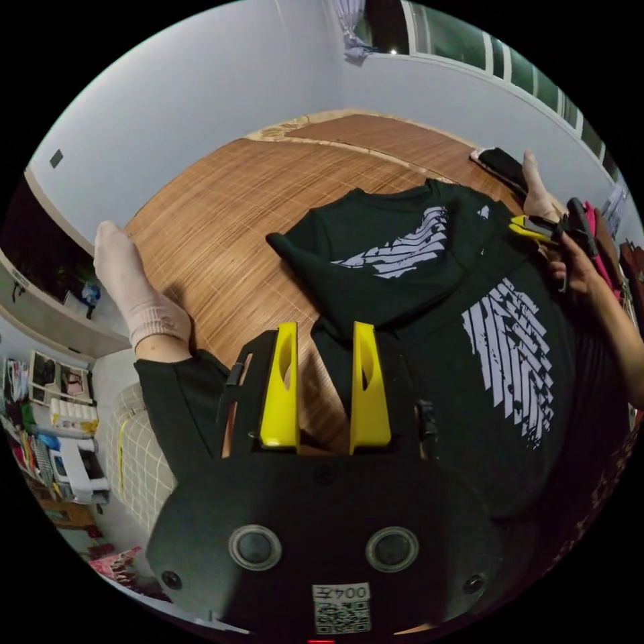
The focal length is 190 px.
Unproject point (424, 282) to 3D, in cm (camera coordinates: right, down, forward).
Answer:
(16.7, -7.7, 28.8)

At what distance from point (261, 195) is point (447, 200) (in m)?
0.489

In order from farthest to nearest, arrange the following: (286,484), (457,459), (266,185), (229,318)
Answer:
1. (266,185)
2. (229,318)
3. (457,459)
4. (286,484)

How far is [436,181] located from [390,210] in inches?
8.97

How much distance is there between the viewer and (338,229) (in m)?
0.341

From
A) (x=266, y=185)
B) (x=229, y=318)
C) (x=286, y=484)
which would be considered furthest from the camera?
(x=266, y=185)

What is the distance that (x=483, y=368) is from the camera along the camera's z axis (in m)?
0.233

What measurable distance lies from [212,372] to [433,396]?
306 millimetres

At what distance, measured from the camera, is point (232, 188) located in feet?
1.550

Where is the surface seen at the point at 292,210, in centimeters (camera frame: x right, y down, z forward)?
(-7.8, -27.0, 38.5)

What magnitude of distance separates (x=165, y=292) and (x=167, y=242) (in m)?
0.218

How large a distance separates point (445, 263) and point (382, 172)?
0.351m

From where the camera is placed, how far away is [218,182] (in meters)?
0.515

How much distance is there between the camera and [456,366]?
9.50 inches

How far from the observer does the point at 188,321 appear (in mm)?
299

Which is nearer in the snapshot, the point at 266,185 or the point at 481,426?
the point at 481,426

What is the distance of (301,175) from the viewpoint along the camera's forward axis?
0.444 metres

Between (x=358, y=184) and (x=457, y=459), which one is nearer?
(x=457, y=459)

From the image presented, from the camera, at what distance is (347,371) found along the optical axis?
25.6 centimetres

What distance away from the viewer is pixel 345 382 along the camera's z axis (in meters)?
0.252

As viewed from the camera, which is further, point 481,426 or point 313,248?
point 313,248

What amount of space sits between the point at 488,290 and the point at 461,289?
0.066 metres

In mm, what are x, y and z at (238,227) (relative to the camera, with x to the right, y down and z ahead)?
(-208, -238, 387)
